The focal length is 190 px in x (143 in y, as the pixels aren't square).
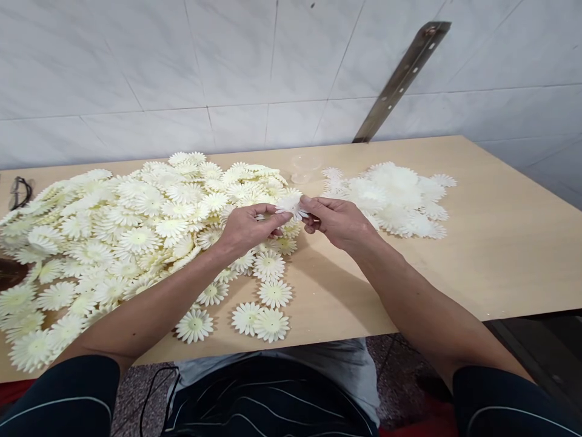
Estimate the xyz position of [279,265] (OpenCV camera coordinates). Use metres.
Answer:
(-0.023, 0.116, 0.352)

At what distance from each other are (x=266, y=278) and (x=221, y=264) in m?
0.114

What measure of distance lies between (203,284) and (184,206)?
179 mm

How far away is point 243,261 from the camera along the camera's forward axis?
33.2cm

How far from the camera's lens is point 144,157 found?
1.596ft

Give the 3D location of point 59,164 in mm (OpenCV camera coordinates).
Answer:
(-657, -208, 406)

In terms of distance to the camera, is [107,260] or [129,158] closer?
[107,260]

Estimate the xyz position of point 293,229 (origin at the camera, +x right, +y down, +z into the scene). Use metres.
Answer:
(0.002, 0.029, 0.400)

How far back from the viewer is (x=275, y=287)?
0.333m

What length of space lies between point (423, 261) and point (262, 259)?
30.5 centimetres

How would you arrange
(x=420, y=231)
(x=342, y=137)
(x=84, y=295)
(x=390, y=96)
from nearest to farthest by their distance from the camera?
1. (x=84, y=295)
2. (x=420, y=231)
3. (x=390, y=96)
4. (x=342, y=137)

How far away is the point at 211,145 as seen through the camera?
52.6 centimetres

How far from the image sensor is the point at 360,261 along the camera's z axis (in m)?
0.311

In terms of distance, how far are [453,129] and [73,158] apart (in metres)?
1.168

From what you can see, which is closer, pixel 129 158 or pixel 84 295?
pixel 84 295

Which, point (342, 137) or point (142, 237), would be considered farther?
point (342, 137)

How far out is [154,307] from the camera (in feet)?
0.682

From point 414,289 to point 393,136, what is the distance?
64.5 cm

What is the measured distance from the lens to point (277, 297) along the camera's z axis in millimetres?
323

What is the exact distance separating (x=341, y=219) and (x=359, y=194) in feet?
0.539

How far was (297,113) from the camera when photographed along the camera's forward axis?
0.517 m

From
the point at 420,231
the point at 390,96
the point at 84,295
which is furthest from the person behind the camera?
the point at 390,96

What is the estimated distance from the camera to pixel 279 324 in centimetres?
29.4
